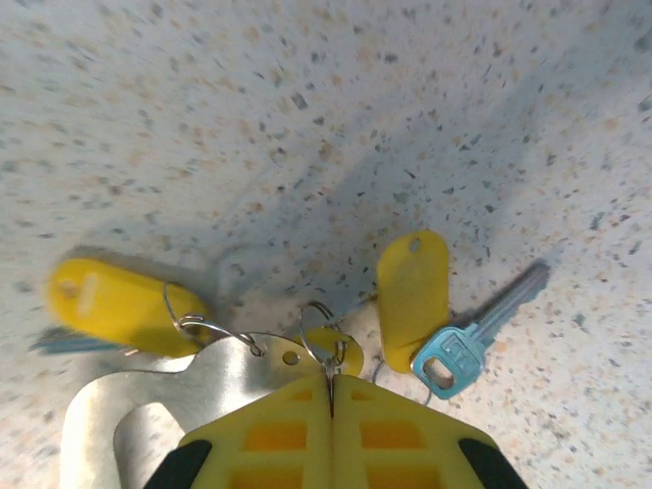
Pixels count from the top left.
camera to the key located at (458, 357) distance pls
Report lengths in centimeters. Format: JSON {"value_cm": 12.4}
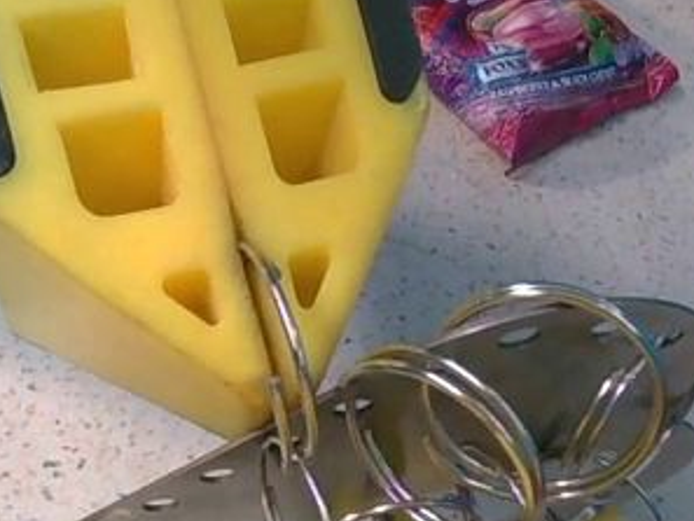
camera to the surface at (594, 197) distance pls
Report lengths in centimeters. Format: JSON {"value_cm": 44.5}
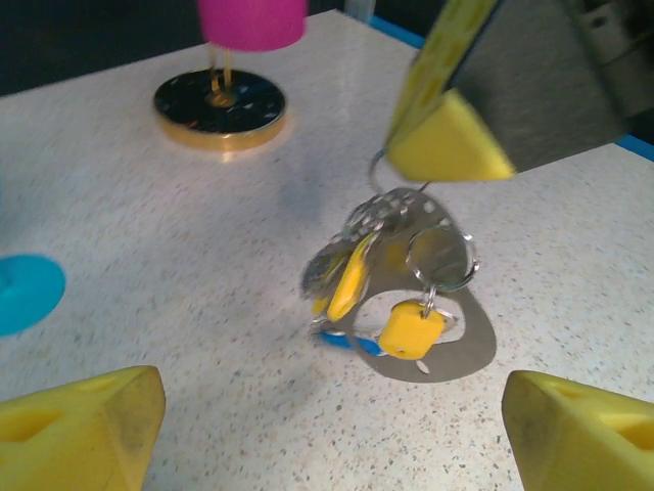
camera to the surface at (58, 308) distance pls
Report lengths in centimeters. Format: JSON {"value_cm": 29.5}
